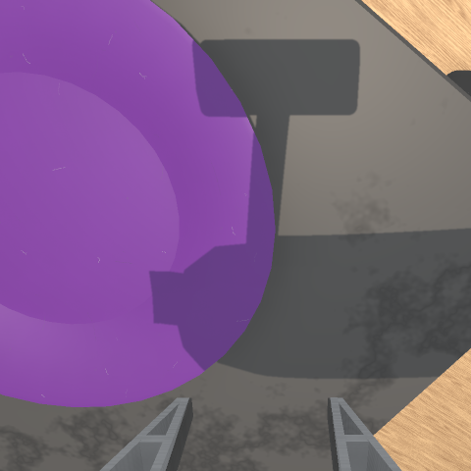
Wrist camera up/down from the gripper axis toward the plate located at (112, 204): up
fingertip-to-plate lateral offset (meters): 0.080 to the left
distance, fingertips to point (61, 320) (meters): 0.158
left or right from the jaws to point (229, 422): left
point (206, 337) L/R of the jaws: left
fingertips to the plate along approach axis (meters): 0.093
